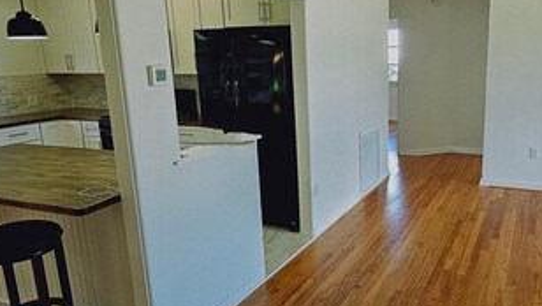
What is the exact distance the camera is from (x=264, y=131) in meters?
3.96

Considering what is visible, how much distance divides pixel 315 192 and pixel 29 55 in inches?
157

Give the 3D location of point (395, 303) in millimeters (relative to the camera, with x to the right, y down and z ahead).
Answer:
(780, 937, 2790)

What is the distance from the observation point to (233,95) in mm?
4026

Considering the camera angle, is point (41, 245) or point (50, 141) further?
point (50, 141)

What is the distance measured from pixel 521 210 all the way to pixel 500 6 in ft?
6.93

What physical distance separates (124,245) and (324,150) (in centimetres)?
187

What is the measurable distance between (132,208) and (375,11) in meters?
3.57

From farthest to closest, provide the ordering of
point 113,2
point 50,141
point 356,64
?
point 50,141 → point 356,64 → point 113,2

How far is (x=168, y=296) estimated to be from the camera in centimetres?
251

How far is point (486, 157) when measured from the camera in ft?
16.1

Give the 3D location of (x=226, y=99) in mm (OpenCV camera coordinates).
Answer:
(-346, -455, 4073)

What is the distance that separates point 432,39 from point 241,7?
11.4ft

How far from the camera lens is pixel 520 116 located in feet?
15.1

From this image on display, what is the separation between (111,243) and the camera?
2.66 metres

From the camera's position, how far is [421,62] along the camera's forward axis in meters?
6.51

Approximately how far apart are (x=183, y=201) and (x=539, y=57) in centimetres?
389

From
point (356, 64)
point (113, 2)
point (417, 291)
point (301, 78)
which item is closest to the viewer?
point (113, 2)

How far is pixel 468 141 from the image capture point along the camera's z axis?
6533mm

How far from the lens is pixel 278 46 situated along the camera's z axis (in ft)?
12.1

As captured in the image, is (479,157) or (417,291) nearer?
(417,291)

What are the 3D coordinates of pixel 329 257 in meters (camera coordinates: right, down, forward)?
(0.47, 0.80, 3.52)

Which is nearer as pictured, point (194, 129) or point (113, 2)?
point (113, 2)
